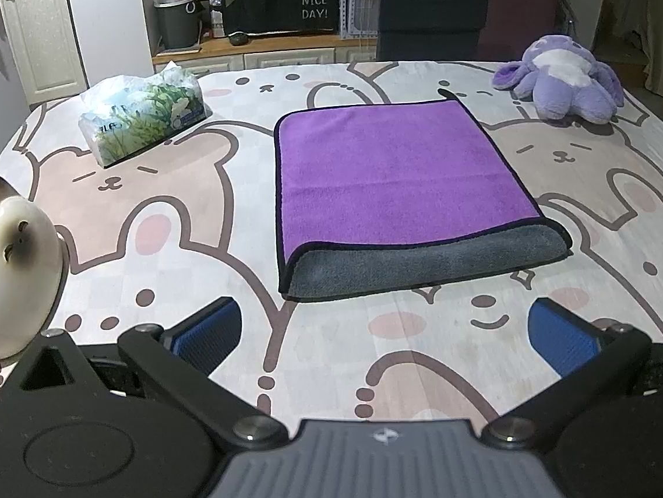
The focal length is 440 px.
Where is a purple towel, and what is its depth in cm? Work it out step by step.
Position in the image: (404, 171)
Endpoints: (275, 208), (526, 189)
Size in pixels = √((526 - 275)² + (208 - 189)²) = 252 px
Actual size ≈ 30.3 cm
Depth = focal length × actual size / size in pixels = 440 × 30.3 / 252 = 52.9 cm
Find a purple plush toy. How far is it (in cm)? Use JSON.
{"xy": [561, 83], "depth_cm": 64.1}
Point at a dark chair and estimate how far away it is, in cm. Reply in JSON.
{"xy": [433, 7], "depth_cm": 133.0}
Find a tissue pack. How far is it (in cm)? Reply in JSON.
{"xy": [144, 118], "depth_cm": 51.8}
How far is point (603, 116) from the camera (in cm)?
61.8
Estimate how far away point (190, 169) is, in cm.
51.9
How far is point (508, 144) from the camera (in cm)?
60.5
